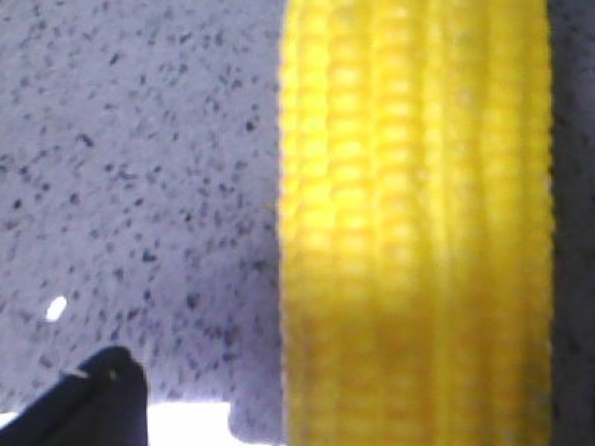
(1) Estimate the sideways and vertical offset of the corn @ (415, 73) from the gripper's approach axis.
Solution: 0.2in to the right; 1.9in up
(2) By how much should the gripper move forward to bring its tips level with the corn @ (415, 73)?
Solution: ~0.7in
